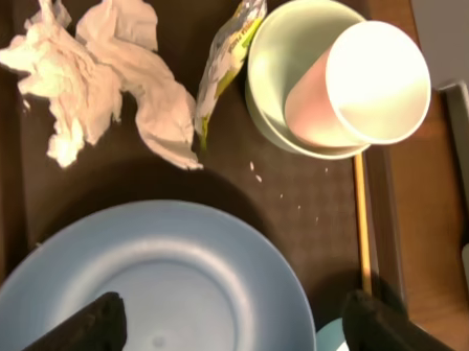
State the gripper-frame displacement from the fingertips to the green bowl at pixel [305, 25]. Right 5.7 cm, up 7.1 cm, forward 22.2 cm
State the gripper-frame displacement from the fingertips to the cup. Right 9.0 cm, up 2.7 cm, forward 17.1 cm
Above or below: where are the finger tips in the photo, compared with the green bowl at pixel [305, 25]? Below
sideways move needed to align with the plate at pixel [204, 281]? Left 2.0 cm
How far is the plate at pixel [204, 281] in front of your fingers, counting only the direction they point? ~12.7 cm
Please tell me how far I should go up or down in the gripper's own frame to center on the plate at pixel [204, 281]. Down 10.2 cm
